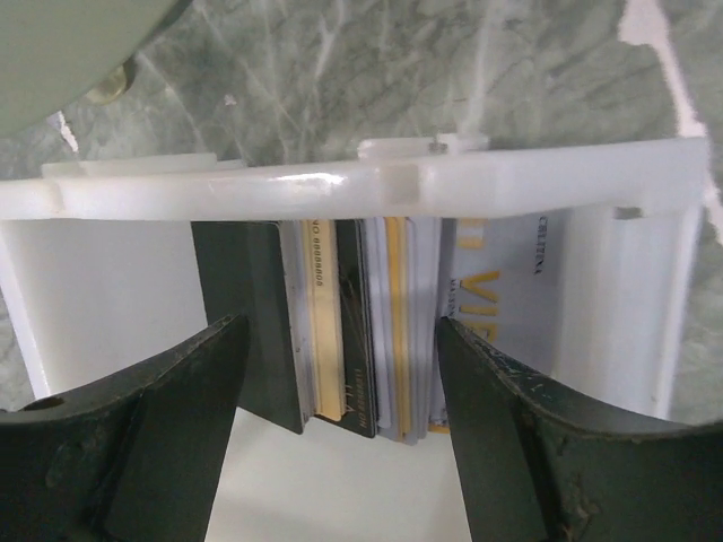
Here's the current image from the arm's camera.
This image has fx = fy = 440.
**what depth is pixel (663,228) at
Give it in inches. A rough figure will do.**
Around 4 inches

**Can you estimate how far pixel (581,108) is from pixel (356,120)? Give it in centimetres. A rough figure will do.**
Around 7 centimetres

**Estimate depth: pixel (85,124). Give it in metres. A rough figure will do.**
Around 0.20 metres

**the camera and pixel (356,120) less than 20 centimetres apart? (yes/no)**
Yes

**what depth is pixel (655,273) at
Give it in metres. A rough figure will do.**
Around 0.10 metres

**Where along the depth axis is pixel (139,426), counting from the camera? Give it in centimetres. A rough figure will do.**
Around 8 centimetres

